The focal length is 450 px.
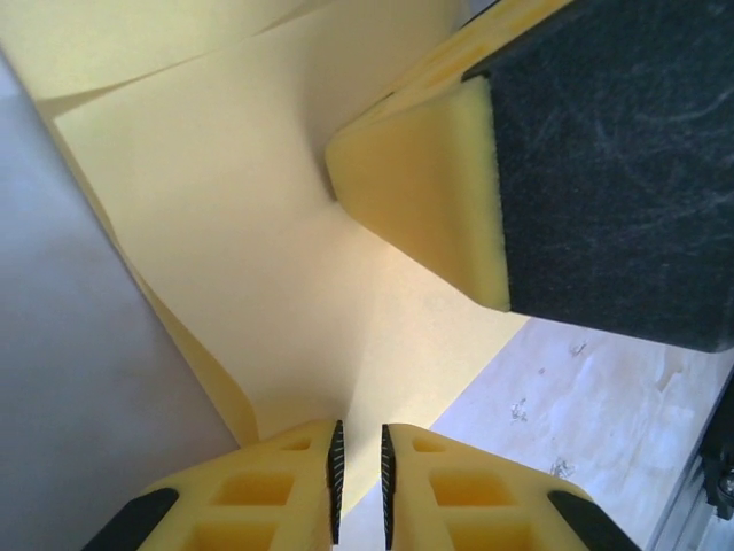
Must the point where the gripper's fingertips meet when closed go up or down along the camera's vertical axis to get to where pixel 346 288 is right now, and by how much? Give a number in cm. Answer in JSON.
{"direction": "up", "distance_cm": 3.2}

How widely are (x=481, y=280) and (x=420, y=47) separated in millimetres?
64

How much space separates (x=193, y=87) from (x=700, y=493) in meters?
0.353

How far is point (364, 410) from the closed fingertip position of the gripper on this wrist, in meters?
0.010

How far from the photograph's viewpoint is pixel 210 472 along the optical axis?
69 mm

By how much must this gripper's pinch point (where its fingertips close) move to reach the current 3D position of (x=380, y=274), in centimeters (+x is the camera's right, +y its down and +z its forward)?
(0.4, -3.5, 0.8)

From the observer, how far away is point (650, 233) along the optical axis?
5.7 centimetres

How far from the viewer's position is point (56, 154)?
6.3 centimetres

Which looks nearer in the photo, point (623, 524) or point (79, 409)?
point (79, 409)

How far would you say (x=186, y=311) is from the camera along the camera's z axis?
3.00 inches

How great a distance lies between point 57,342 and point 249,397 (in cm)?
3.3

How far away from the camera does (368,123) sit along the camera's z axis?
0.073 meters

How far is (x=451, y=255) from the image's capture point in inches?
2.74

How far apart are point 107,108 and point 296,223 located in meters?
0.036

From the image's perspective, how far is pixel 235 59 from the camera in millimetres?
77

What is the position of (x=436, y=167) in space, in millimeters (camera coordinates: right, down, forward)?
(11, -15, 62)

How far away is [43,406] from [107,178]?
0.035m

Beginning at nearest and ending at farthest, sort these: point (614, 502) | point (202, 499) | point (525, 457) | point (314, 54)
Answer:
point (202, 499) < point (314, 54) < point (525, 457) < point (614, 502)

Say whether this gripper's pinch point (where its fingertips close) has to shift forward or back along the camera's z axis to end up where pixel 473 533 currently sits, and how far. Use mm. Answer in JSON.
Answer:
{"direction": "back", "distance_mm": 35}

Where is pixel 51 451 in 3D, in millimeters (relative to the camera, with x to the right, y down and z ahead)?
(-46, 25, 66)

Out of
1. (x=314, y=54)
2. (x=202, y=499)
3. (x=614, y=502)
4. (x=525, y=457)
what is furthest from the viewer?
(x=614, y=502)

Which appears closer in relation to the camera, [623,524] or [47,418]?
[47,418]

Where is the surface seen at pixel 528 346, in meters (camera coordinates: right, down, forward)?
(0.053, 0.021, 0.142)

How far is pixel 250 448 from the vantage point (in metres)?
0.077

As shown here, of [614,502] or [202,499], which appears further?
[614,502]

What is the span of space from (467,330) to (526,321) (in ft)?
0.096

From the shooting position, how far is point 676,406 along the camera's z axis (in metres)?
0.234
